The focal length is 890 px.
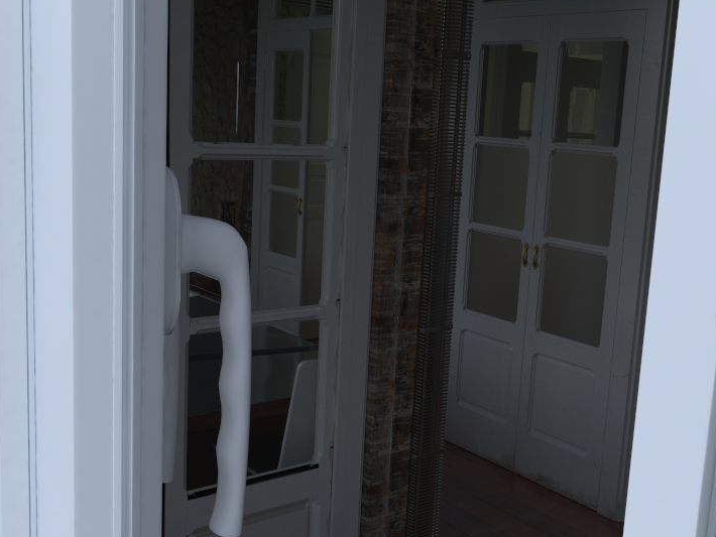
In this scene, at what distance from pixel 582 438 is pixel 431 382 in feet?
5.32

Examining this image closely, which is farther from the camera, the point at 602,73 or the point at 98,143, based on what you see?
the point at 602,73

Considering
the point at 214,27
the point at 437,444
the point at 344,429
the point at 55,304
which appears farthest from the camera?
the point at 437,444

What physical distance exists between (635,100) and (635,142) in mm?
175

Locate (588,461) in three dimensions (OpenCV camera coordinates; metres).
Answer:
(1.04, 0.87, 3.97)

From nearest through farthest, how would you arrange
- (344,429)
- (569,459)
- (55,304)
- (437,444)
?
(55,304) → (344,429) → (437,444) → (569,459)

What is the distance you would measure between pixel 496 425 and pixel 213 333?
8.16 feet

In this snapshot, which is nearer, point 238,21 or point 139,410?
point 139,410

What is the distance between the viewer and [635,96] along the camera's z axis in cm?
364

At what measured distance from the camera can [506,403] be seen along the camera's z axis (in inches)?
172

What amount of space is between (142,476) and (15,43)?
0.20 metres

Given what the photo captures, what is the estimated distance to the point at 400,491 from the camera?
2695 millimetres

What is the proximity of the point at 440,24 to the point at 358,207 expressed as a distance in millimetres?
558

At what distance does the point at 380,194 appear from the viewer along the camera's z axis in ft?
8.13

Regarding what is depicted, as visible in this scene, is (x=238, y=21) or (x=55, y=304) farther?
(x=238, y=21)

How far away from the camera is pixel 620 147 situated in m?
3.72

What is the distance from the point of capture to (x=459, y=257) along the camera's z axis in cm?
456

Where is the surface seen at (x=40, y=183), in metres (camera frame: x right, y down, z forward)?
(-0.14, -0.04, 0.41)

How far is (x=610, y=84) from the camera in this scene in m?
3.76

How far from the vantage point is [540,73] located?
13.3 feet

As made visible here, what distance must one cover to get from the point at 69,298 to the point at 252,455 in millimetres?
2070

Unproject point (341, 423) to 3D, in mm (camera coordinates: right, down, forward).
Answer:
(-46, 438, 2526)

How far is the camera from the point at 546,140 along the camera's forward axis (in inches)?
159
